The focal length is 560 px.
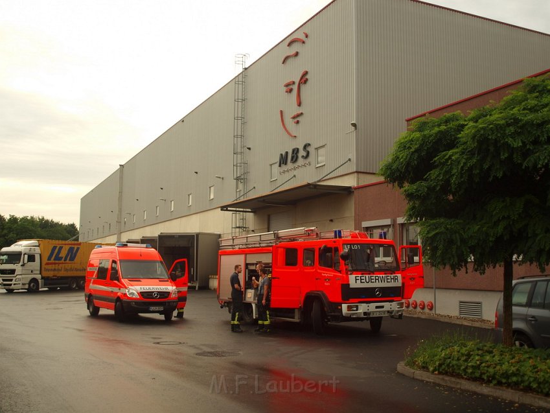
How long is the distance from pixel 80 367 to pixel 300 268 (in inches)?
293

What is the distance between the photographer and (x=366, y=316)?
1475cm

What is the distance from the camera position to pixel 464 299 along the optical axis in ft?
64.4

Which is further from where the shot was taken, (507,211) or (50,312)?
(50,312)

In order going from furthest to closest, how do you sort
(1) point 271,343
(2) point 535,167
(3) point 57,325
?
(3) point 57,325
(1) point 271,343
(2) point 535,167

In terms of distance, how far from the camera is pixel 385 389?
8353mm

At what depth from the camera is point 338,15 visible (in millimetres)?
28877

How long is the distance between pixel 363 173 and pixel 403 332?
12.2 meters

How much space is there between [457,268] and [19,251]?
34.5 m

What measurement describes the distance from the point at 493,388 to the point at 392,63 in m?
22.8

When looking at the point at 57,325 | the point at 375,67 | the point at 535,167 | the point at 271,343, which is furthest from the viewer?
the point at 375,67

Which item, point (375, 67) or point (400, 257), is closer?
point (400, 257)

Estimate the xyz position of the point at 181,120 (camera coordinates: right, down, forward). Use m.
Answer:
(-8.98, -8.17, 53.46)

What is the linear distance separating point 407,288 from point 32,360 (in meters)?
10.5

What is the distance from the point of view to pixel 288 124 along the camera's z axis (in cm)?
3284

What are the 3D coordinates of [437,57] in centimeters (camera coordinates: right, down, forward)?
(857, -785, 2949)

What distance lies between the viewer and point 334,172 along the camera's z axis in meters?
28.4

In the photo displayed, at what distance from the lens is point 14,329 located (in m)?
16.2

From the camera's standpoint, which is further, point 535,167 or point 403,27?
point 403,27

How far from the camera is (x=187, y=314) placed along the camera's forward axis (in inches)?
858

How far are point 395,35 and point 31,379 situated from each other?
82.2 ft

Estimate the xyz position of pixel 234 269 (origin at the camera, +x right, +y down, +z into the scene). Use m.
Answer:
(-1.28, 2.01, 17.87)

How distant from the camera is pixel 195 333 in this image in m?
15.6
